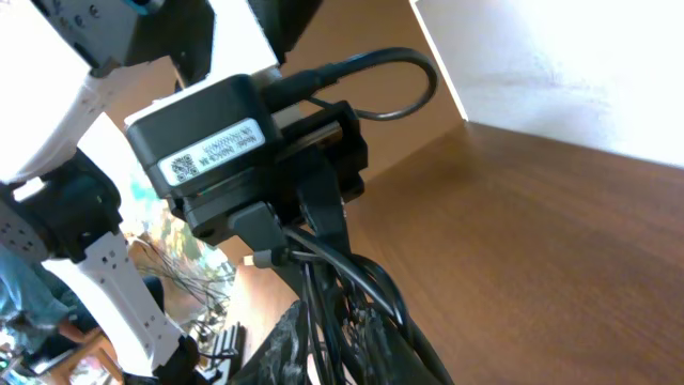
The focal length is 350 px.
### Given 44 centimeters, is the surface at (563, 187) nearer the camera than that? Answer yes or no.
No

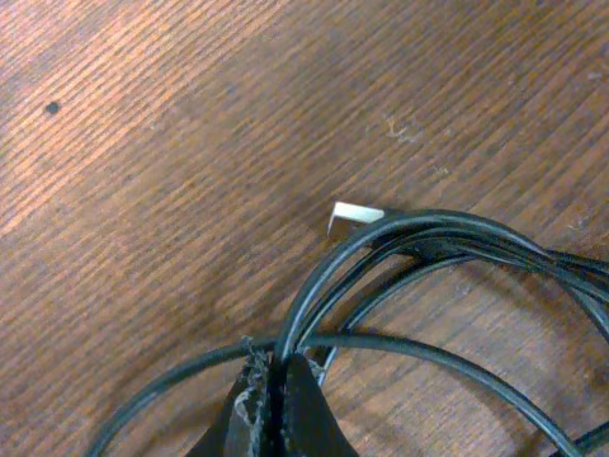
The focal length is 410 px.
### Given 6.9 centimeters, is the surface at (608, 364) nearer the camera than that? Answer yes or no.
No

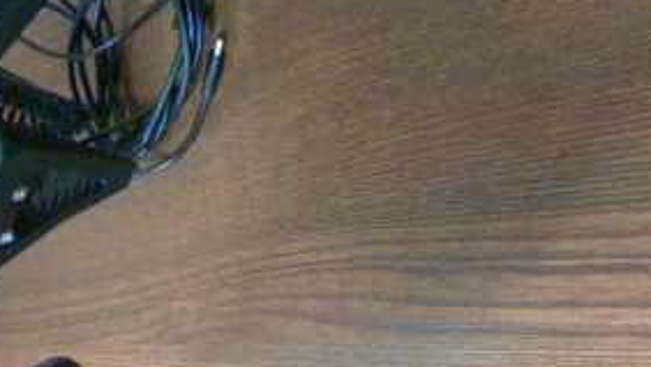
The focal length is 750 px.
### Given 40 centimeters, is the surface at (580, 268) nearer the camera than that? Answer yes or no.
Yes

